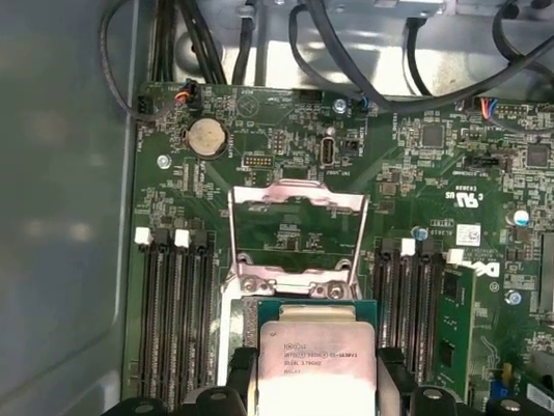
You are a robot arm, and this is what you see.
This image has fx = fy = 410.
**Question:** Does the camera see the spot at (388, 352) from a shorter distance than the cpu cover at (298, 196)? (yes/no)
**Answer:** Yes.

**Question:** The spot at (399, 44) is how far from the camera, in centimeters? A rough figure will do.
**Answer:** 23 cm.

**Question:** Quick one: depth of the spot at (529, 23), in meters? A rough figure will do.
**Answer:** 0.23 m.

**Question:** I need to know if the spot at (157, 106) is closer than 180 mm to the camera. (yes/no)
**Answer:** No.

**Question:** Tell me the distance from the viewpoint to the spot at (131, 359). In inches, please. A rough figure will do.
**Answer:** 9 in.

